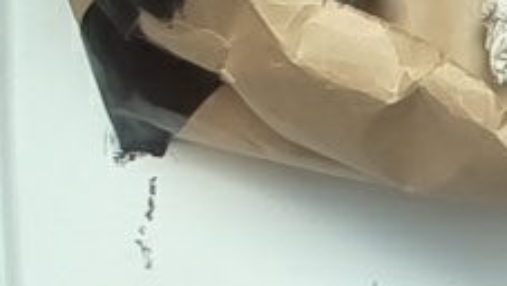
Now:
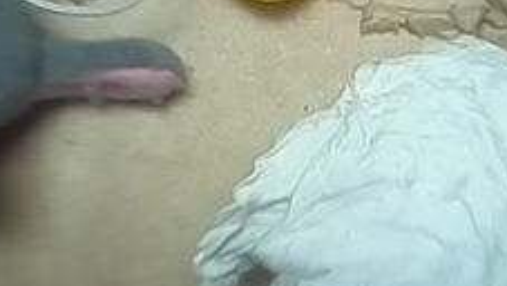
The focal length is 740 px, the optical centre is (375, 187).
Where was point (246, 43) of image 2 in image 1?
out of view
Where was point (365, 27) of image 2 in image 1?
out of view
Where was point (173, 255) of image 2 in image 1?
[467, 26]
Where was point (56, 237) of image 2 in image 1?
[412, 25]
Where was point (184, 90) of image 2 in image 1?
out of view
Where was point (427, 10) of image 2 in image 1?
out of view
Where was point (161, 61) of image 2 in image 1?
out of view
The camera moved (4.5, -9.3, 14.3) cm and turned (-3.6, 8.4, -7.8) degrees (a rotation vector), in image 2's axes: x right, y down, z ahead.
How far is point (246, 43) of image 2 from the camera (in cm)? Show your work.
Same point in image 1: out of view, so can't triangulate
Depth by eye ≈ 14.8 cm
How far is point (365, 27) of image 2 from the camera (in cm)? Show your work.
Same point in image 1: out of view, so can't triangulate
Depth by eye ≈ 15.1 cm
